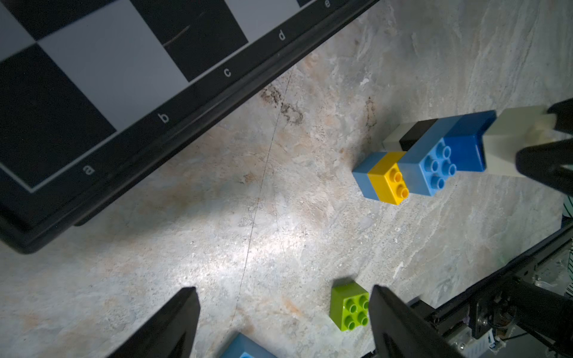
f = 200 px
(1) If the lime-green square brick at (349, 296) drifted to the right in the image, would it gain clearance from the blue brick at (462, 138)?
Solution: no
(2) Which way, rightward or leftward in the camera's view, must the blue brick at (462, 138) be slid to knock into the lime-green square brick at (349, 296)?
Solution: leftward
